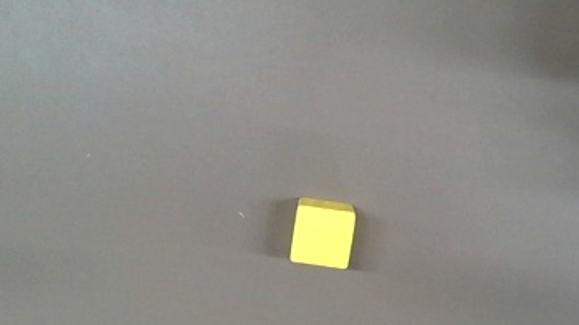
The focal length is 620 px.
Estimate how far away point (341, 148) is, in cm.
56.3
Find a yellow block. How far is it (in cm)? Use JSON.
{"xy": [324, 227], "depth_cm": 52.4}
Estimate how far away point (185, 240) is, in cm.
57.7
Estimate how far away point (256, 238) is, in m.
0.575
